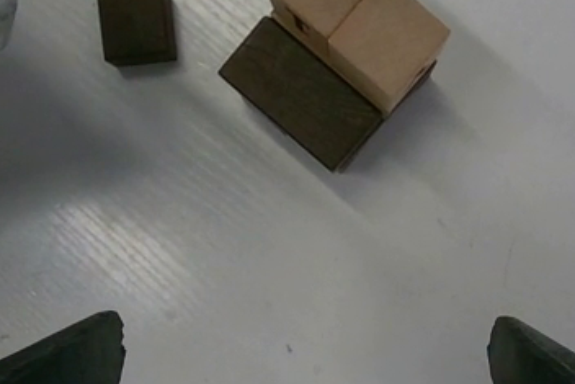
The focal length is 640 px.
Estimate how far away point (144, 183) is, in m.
0.30
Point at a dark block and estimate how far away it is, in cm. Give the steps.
Pixel: (138, 23)
Edge pixels: (102, 30), (174, 23)
Size in the image = √((174 − 102)² + (30 − 23)²) = 72 px
True size ≈ 3.1 cm
Depth = focal length × true size / size in the image = 640 × 3.1 / 72 = 27.6 cm
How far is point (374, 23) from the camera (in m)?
0.21
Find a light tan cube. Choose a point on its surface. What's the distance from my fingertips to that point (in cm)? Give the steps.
Where the fingertips would meet: pixel (303, 329), depth ≈ 14.9 cm
Light tan cube: pixel (391, 40), depth ≈ 21.5 cm
Forward = object depth − fingertip depth = 21.5 − 14.9 = 6.6 cm
Right of the fingertips ≈ 2.7 cm
Down from the fingertips ≈ -8.9 cm
Distance = √(forward² + right² + down²) = √(6.6² + 2.7² + (-8.9)²) = 11.4 cm
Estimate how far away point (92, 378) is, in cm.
13.2
